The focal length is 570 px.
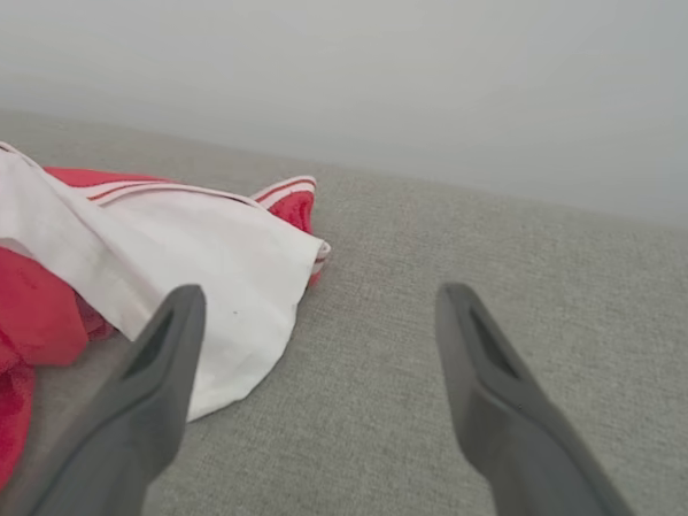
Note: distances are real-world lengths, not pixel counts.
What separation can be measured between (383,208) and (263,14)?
0.805 ft

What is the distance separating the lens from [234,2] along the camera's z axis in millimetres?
481

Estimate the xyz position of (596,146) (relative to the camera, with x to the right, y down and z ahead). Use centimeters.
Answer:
(21.5, -9.5, 49.6)

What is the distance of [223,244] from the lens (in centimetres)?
25.7

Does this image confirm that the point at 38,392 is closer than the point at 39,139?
Yes

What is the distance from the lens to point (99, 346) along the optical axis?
258 mm

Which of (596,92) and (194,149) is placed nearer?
(194,149)

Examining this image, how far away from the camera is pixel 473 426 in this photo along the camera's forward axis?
8.7cm

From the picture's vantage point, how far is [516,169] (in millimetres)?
528

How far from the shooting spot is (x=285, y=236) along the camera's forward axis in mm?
258

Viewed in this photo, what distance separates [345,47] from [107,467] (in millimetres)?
462

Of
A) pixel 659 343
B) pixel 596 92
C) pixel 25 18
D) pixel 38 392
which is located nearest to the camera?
pixel 38 392

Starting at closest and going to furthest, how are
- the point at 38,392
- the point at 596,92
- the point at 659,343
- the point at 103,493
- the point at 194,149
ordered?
1. the point at 103,493
2. the point at 38,392
3. the point at 659,343
4. the point at 194,149
5. the point at 596,92

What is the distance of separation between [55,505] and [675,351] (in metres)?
0.281

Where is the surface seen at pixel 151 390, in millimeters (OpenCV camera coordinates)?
(-29, 20, 88)

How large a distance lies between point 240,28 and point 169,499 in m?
0.408

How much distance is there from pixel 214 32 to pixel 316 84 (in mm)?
106

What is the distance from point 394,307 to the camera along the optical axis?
0.286m

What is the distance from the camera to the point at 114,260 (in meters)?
0.237

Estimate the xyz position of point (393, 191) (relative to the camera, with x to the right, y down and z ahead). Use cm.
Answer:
(3.1, -4.3, 36.6)

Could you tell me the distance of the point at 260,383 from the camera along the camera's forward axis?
0.824ft

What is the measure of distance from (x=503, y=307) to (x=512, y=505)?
0.223 meters

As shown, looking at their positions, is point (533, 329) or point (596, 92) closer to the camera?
point (533, 329)
